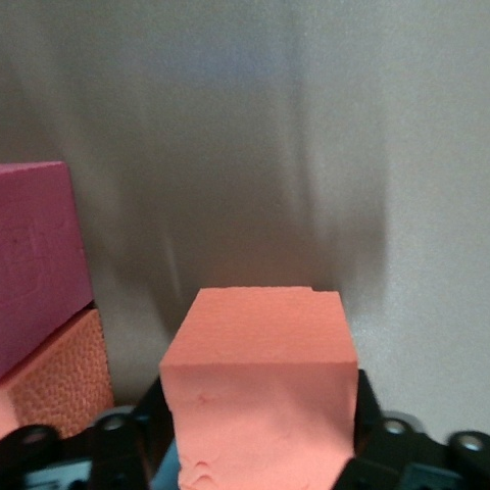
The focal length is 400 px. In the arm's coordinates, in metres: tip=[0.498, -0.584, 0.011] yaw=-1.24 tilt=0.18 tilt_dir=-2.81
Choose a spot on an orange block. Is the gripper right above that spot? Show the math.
Orange block: at (262, 368)
Where the gripper would land: (265, 398)
Gap right in the picture ≈ 0.003 m
Gap up in the picture ≈ 0.040 m
Picture right, in the arm's axes = (cos(yaw), sin(yaw)) = (cos(-1.24), sin(-1.24)) = (0.325, -0.946)
Picture up, in the arm's axes = (-sin(yaw), cos(yaw)) = (0.946, 0.325)
Move = gap right × picture right + gap up × picture up = 0.003 × (0.325, -0.946) + 0.040 × (0.946, 0.325) = (0.039, 0.010) m
Target = tip + move = (0.498, -0.584) + (0.039, 0.010) = (0.537, -0.574) m
Distance to move = √(0.039² + 0.010²) = 0.040 m
Lined up (within 0.02 m)? 0.040 ≥ 0.02, so no
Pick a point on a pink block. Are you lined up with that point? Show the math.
Pink block: at (17, 265)
Where the gripper would land: (265, 398)
Gap right in the picture ≈ -0.077 m
Gap up in the picture ≈ 0.066 m
Picture right, in the arm's axes = (cos(yaw), sin(yaw)) = (cos(-1.24), sin(-1.24)) = (0.325, -0.946)
Picture up, in the arm's axes = (-sin(yaw), cos(yaw)) = (0.946, 0.325)
Move = gap right × picture right + gap up × picture up = -0.077 × (0.325, -0.946) + 0.066 × (0.946, 0.325) = (0.037, 0.094) m
Target = tip + move = (0.498, -0.584) + (0.037, 0.094) = (0.535, -0.490) m
Distance to move = √(0.037² + 0.094²) = 0.101 m
Lined up (within 0.02 m)? 0.101 ≥ 0.02, so no
